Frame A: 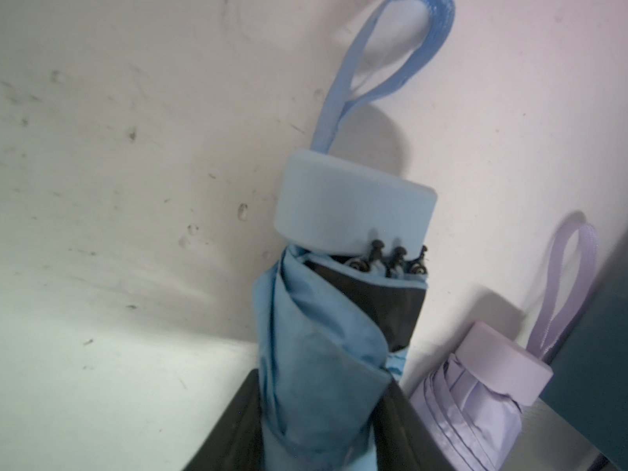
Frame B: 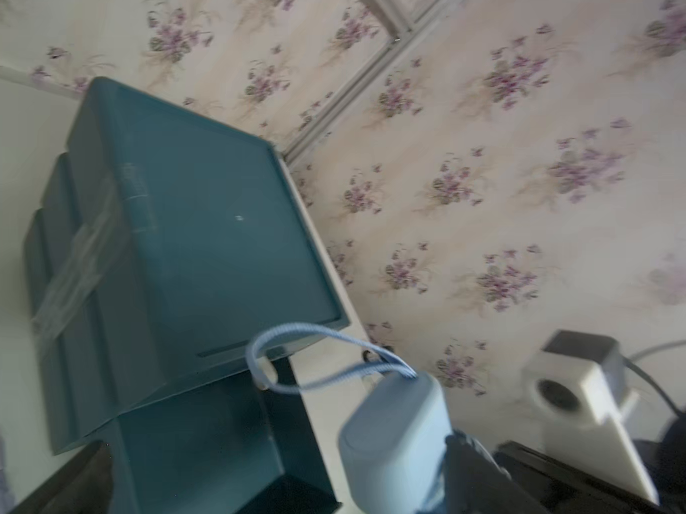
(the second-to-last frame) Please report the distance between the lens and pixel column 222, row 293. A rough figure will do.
4 inches

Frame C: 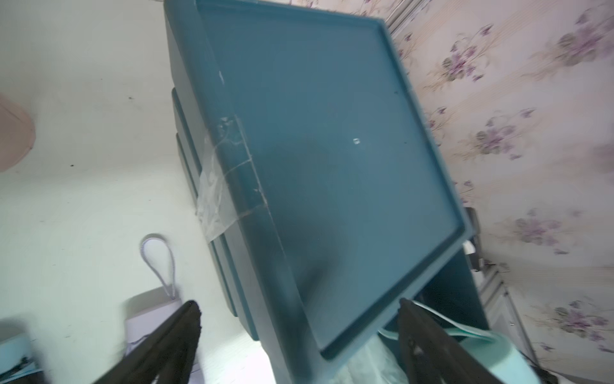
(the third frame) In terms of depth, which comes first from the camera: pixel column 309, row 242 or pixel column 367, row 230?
pixel column 309, row 242

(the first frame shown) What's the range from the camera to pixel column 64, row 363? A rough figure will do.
4 inches

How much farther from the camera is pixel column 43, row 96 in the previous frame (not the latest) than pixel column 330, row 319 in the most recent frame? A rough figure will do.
12 inches

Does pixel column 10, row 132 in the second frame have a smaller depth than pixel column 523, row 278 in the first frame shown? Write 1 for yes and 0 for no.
0

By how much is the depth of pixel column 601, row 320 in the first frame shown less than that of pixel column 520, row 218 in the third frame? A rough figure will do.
16 inches

